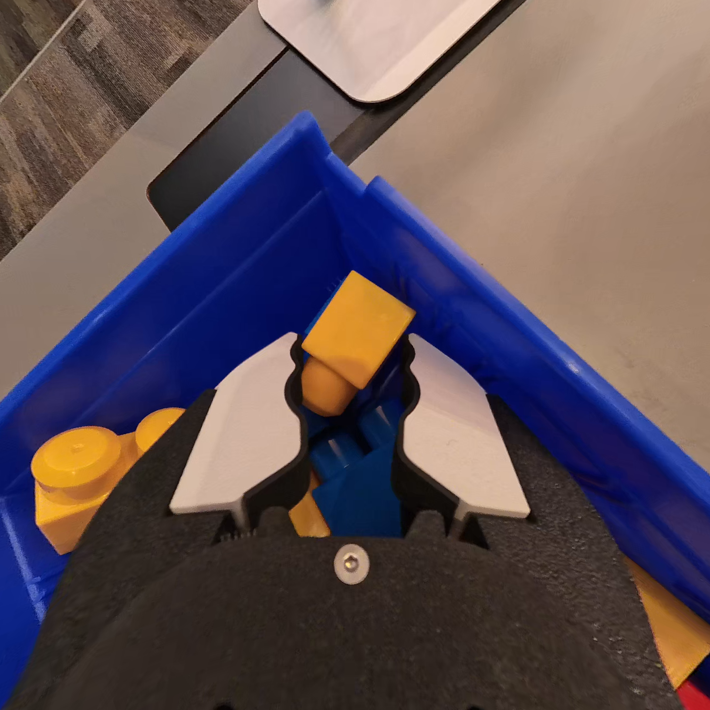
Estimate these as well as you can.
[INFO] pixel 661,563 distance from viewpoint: 9.2 cm
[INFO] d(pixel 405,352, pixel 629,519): 8.6 cm
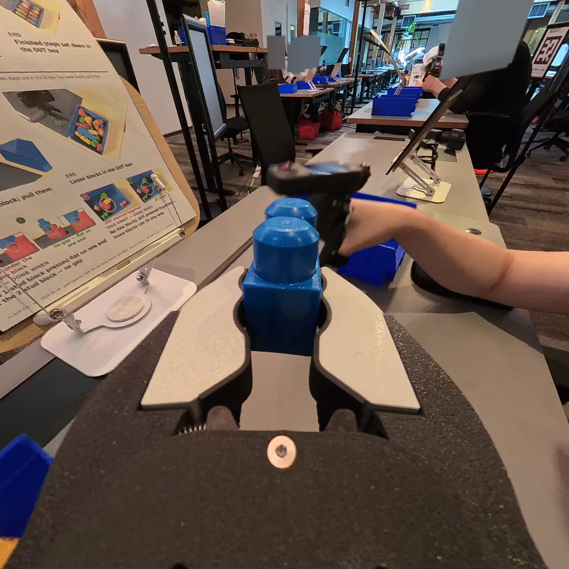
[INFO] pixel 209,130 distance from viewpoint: 83.6 cm
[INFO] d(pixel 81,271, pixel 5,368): 24.5 cm
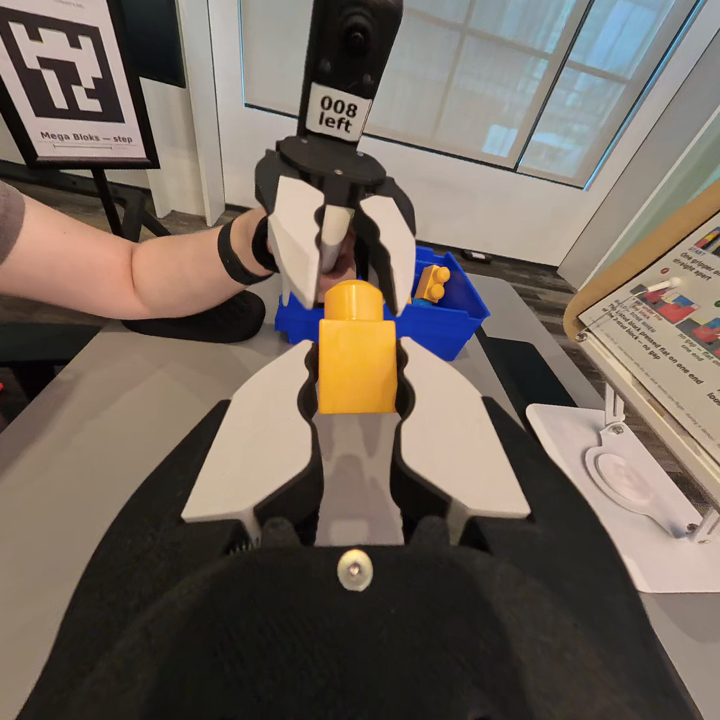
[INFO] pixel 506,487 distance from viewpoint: 6.8 cm
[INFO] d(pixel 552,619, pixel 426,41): 306.9 cm
